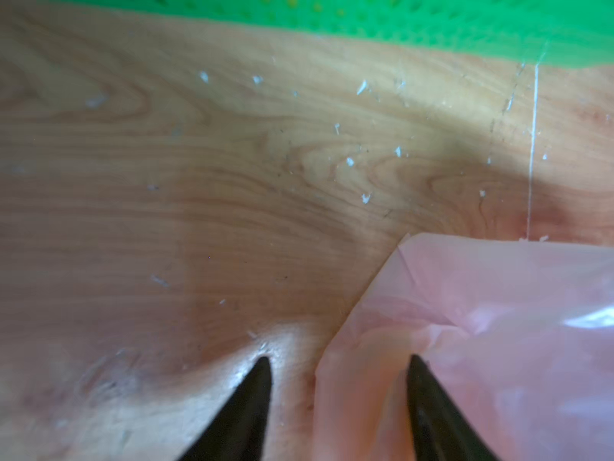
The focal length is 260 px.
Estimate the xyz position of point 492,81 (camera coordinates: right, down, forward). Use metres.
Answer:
(0.107, -0.080, 0.134)

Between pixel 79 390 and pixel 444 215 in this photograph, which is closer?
pixel 79 390

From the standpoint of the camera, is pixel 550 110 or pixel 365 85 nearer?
pixel 365 85

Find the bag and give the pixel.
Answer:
[521,339]

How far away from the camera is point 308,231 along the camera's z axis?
0.114 meters

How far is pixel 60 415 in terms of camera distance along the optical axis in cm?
9.8

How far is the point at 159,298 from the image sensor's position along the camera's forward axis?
102 millimetres

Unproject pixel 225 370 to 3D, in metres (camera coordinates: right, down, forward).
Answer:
(-0.032, 0.053, 0.112)

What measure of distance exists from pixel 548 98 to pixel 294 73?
0.562 feet

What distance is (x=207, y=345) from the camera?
10.8 cm

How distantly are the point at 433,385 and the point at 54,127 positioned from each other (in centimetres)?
13.9

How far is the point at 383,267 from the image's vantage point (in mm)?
128

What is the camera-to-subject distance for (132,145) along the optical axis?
0.307 feet

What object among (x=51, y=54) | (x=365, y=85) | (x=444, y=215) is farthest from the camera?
(x=444, y=215)

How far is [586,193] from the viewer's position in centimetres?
17.4

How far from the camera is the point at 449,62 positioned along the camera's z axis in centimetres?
12.5

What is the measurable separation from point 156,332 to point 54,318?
0.029m

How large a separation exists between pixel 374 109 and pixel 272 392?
0.128m
